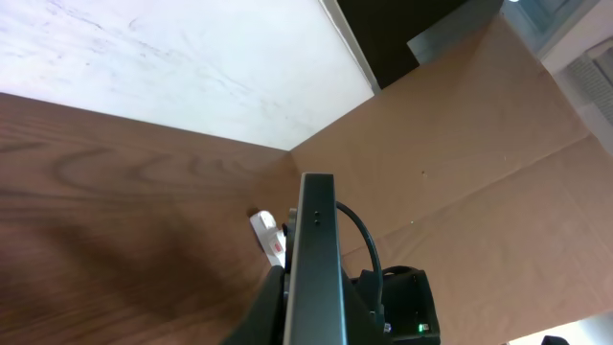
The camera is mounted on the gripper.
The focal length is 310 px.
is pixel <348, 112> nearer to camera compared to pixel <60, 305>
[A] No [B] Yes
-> [A] No
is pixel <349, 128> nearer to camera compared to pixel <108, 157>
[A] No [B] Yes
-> [A] No
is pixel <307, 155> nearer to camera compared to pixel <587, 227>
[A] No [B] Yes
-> [A] No
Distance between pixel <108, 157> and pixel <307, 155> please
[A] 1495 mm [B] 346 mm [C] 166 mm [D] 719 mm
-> [D] 719 mm
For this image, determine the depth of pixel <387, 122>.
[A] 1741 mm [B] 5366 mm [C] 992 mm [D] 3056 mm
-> [C] 992 mm
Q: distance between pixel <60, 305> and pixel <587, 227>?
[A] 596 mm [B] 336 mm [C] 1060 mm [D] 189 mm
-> [C] 1060 mm
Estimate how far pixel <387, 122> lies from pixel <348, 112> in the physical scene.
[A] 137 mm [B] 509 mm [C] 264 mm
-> [A] 137 mm
